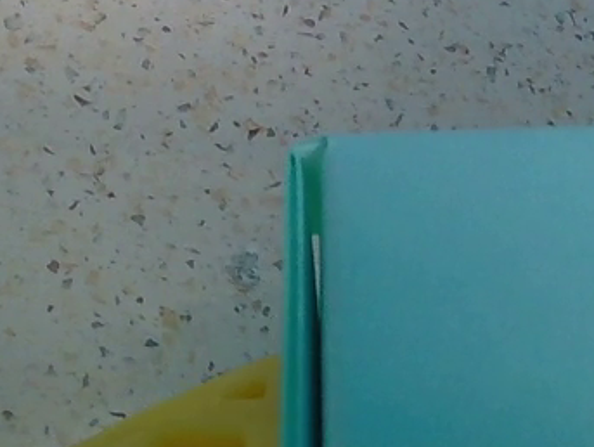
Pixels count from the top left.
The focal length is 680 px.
I'd like the distance from the camera to point <336, 146>. -> 6.1 cm.
Point <357, 307> — depth? -> 5.4 cm.
Point <574, 7> is less than 7.5 cm from camera, true? Answer yes or no. -> No.
